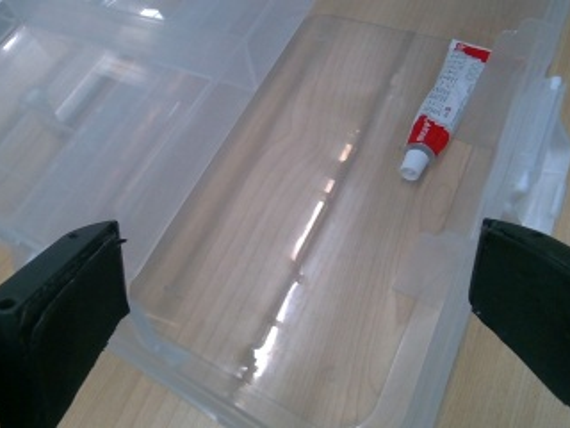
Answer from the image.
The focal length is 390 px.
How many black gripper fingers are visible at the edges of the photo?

There are two black gripper fingers visible.

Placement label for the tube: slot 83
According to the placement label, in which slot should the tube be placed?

The tube should be placed in slot 83.

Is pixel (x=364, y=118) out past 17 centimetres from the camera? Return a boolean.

True

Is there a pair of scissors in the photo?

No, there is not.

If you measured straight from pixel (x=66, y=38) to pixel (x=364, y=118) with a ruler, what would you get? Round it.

31 centimetres

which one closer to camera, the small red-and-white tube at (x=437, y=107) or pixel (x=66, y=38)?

The small red-and-white tube at (x=437, y=107)

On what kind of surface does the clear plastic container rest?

A light wood-grain surface.

